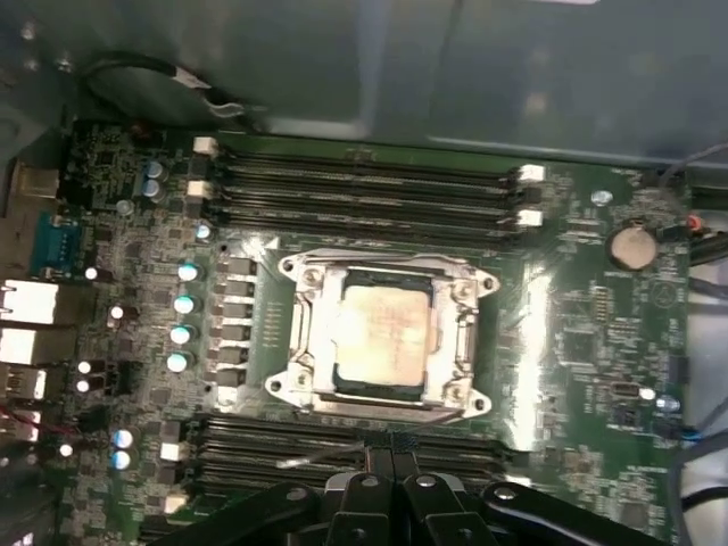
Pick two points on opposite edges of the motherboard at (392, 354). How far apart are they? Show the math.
Actual size ≈ 28.8 cm
Endpoints: (76, 333), (685, 374)
Apparent size = sqrt((685 - 76)^2 + (374 - 333)^2) = 610 px
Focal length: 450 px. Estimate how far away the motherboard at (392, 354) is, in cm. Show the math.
Distance = focal length * actual size / apparent size = 450 * 28.8 / 610 = 21.2 cm
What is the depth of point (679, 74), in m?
0.14
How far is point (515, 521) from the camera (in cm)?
10.3
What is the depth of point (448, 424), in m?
0.21
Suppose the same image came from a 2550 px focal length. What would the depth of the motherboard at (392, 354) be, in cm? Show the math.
Distance = focal length * actual size / apparent size = 2550 * 28.8 / 610 = 120.4 cm
